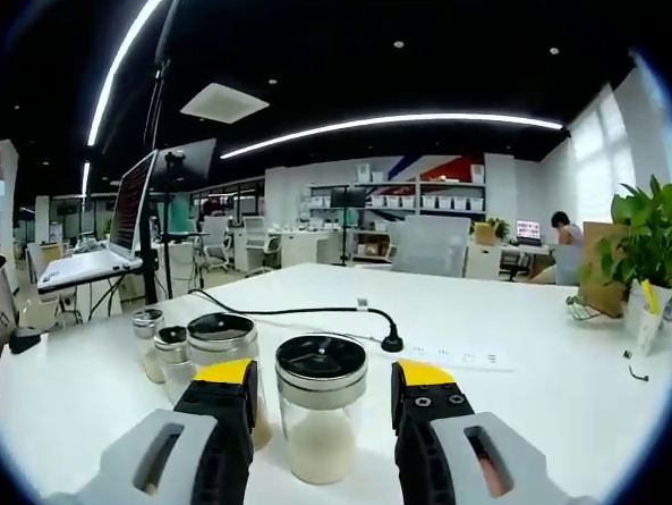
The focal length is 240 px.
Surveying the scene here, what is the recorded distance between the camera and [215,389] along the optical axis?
6.9cm

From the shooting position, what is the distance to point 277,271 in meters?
0.924

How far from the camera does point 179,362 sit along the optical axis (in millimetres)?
177

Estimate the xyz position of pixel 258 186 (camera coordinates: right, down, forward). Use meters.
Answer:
(-1.805, -1.558, 5.291)

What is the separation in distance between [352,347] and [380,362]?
0.714 feet

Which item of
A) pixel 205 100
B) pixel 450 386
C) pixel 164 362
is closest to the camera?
pixel 450 386

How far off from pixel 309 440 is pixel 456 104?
4.134m

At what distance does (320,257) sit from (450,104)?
3302 mm

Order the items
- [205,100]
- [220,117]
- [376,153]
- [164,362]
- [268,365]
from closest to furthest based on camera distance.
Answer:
[164,362] < [268,365] < [205,100] < [220,117] < [376,153]

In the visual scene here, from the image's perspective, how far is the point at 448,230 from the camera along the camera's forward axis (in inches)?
49.42

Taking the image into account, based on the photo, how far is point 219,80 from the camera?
2.036 metres

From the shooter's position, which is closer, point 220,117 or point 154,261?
point 154,261

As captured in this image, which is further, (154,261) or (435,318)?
(154,261)

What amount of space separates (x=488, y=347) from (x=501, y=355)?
0.033 m

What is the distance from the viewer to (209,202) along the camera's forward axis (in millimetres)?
4789

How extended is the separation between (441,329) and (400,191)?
4900 millimetres

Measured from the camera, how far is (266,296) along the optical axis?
61.6cm

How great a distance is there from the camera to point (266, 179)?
5.233 metres

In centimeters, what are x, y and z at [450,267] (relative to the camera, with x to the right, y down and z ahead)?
(64.1, 8.1, 123.0)

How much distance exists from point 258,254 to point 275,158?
2.696 meters

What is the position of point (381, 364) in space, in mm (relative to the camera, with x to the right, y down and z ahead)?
(67, 162, 315)

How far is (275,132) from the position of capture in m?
4.028

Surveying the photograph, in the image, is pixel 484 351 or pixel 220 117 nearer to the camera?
pixel 484 351
